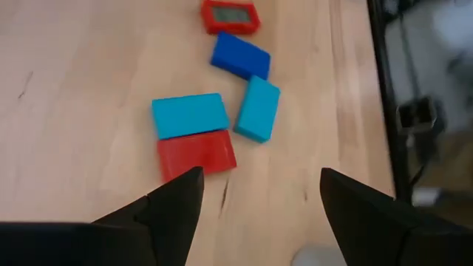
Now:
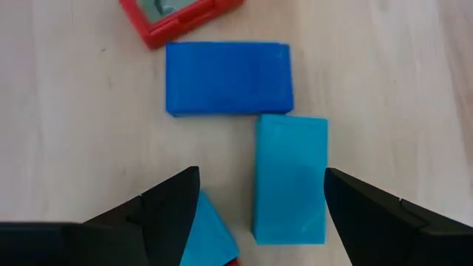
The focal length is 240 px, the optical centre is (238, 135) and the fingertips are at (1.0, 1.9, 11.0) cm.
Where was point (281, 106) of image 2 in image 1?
[262, 75]
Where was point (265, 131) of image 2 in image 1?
[253, 83]
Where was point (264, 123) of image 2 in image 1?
[253, 79]
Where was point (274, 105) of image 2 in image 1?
[259, 74]
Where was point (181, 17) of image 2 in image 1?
[229, 25]
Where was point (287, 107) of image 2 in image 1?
[264, 76]
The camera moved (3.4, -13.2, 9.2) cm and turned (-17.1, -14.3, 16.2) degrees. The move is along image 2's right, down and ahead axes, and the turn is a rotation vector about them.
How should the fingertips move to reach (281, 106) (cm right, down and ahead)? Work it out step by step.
In image 1: (262, 75)
Lens distortion: small
Without the rotation = (262, 75) rotated by (17.1, 14.3, -16.2) degrees = (300, -30)
Shift in y = -30 - 106 = -136 px
Pixels from centre = -30 - 135 = -165 px
Depth = (focal length * move down - pixels from centre * move ahead) / shift = (240 * (-13.2) - (-165) * 9.2) / (-136) = (-3168 - (-1518)) / (-136) = -1650 / (-136) = 12.1 cm
Right of the camera = (x - centre x) * depth / focal length = (281 - 238) * 12.1 / 240 = 2.2 cm
Down from the camera = (y - centre y) * depth / focal length = (106 - 135) * 12.1 / 240 = -1.5 cm
From the fingertips = (right, down, depth) - fingertips = (2.2, -1.5, 12.1) - (1.0, 1.9, 11.0) = (1.2, -3.4, 1.1) cm
Between the fingers? no
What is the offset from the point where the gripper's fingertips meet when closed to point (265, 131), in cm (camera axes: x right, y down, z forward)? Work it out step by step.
In image 1: (253, 83)
Lens distortion: small
Without the rotation = (253, 83) rotated by (17.1, 14.3, -16.2) degrees = (291, -15)
Shift in y = -15 - 131 = -146 px
Pixels from centre = -15 - 135 = -150 px
Depth = (focal length * move down - pixels from centre * move ahead) / shift = (240 * (-13.2) - (-150) * 9.2) / (-146) = (-3168 - (-1380)) / (-146) = -1788 / (-146) = 12.2 cm
Right of the camera = (x - centre x) * depth / focal length = (265 - 238) * 12.2 / 240 = 1.4 cm
Down from the camera = (y - centre y) * depth / focal length = (131 - 135) * 12.2 / 240 = -0.2 cm
From the fingertips = (right, down, depth) - fingertips = (1.4, -0.2, 12.2) - (1.0, 1.9, 11.0) = (0.4, -2.1, 1.2) cm
Between the fingers? no
